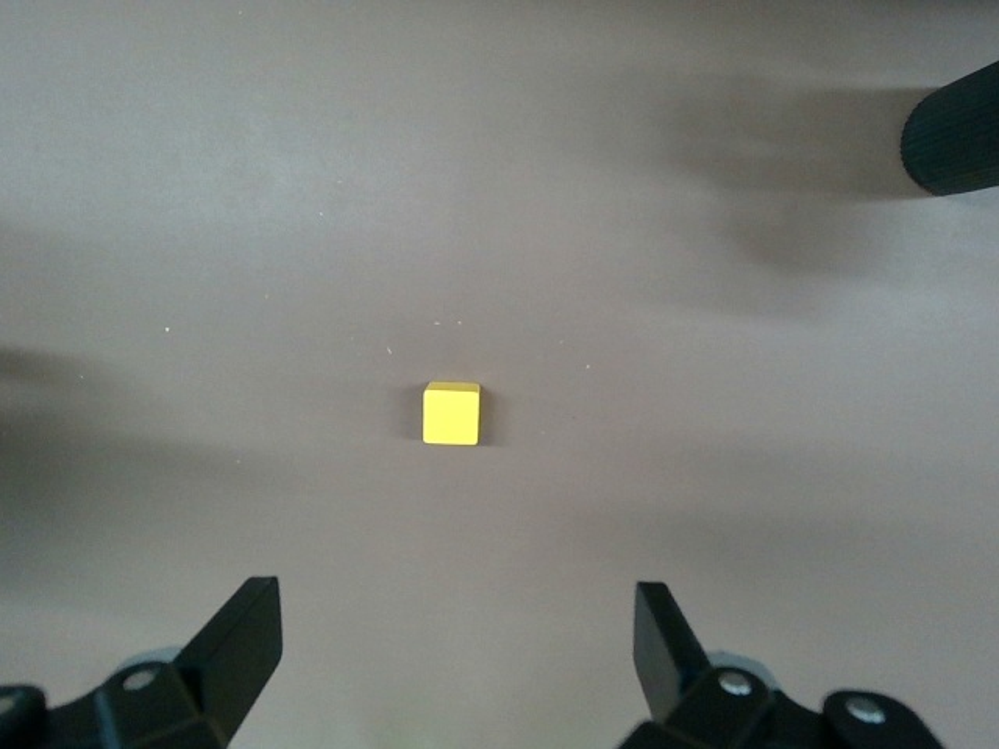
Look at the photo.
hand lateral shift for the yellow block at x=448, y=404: 35mm to the left
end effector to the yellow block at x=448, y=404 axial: 383mm
